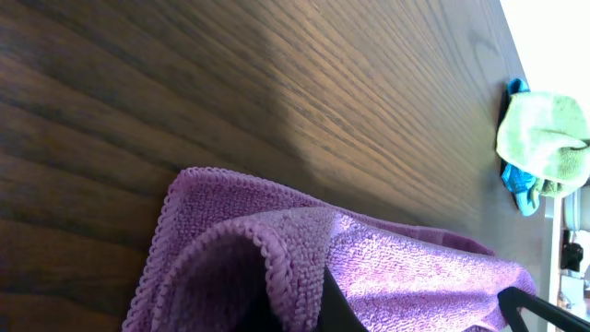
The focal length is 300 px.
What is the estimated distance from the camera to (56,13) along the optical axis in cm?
7.1

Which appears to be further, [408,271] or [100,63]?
[408,271]

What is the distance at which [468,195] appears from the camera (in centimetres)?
30.2

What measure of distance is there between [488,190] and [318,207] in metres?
0.31

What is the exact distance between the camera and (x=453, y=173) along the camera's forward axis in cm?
26.7

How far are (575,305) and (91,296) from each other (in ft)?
4.63

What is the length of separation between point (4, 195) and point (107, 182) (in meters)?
0.02

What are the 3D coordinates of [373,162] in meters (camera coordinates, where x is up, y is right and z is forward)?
(0.002, 0.044, 0.172)

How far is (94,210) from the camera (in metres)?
0.08

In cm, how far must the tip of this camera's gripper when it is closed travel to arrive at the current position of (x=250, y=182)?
3.4

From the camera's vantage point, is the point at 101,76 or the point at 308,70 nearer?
the point at 101,76

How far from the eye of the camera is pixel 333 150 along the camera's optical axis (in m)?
0.15

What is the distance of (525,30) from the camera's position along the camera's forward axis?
422 millimetres

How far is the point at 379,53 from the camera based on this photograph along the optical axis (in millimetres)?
172

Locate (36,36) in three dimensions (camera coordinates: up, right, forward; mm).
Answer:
(30, -60, 68)

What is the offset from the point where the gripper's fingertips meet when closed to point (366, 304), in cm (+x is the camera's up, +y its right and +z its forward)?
(-3.3, 3.4, 4.8)

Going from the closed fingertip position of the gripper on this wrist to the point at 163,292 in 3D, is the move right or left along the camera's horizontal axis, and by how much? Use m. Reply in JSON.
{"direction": "left", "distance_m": 0.034}

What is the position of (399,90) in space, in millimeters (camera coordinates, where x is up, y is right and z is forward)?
(48, 65, 191)

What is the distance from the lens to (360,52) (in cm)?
15.9

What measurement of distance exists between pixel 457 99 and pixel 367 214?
0.17 m

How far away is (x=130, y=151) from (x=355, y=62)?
118mm

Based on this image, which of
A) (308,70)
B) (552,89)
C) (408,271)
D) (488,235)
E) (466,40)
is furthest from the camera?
(552,89)

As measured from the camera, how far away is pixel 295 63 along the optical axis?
4.97 inches

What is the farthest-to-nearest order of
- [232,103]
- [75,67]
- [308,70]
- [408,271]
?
[408,271] → [308,70] → [232,103] → [75,67]

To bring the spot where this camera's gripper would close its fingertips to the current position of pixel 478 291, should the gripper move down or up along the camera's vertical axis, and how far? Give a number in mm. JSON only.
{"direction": "down", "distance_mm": 58}

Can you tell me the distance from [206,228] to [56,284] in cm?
3.8

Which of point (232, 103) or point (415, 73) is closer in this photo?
point (232, 103)
